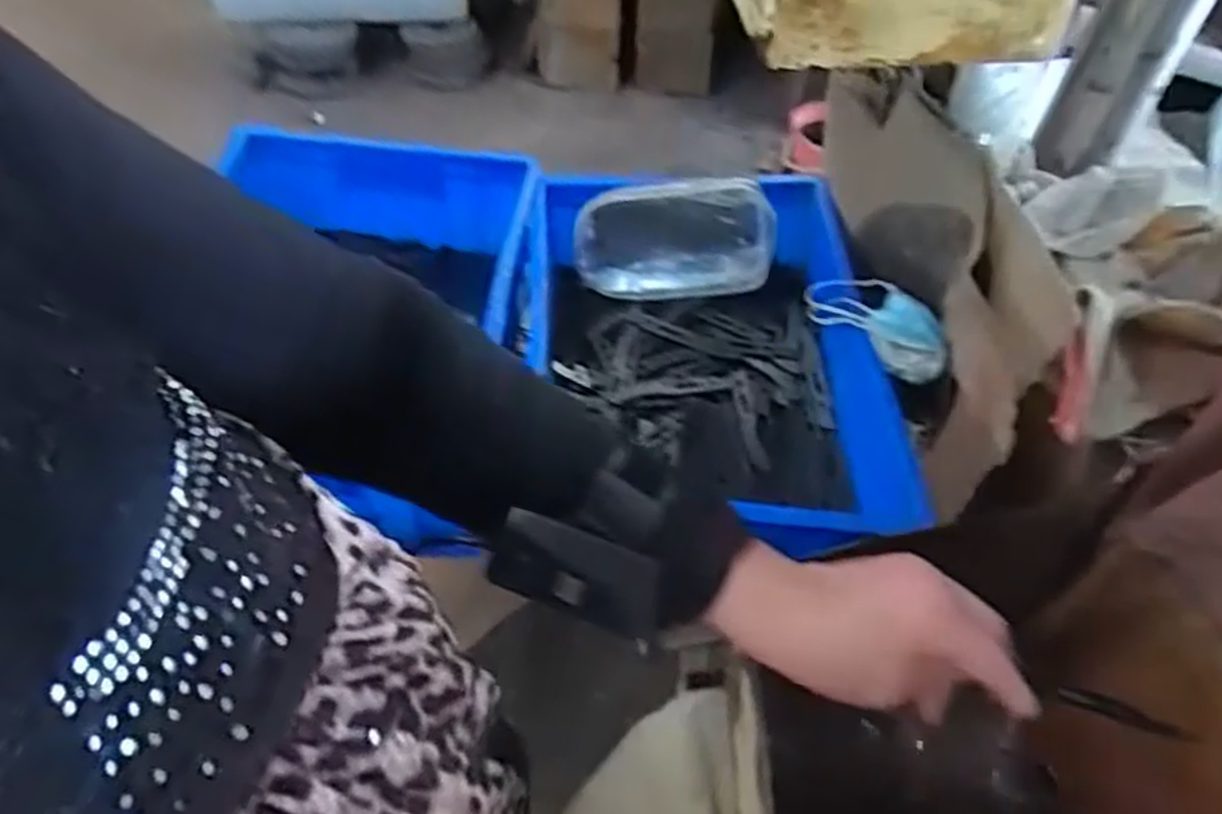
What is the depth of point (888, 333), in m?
0.721
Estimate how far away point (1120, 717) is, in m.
0.401
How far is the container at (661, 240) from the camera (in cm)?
87.7
